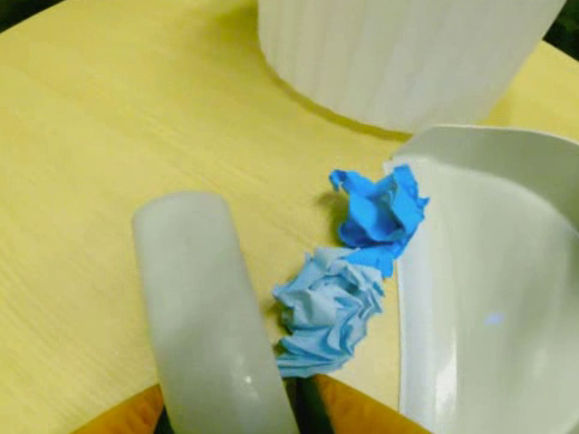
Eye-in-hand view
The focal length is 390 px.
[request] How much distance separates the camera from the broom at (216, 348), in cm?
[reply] Roughly 10.4 centimeters.
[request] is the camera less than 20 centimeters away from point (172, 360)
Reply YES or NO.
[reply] YES
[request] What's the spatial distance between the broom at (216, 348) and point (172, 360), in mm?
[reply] Best guess: 15 millimeters.
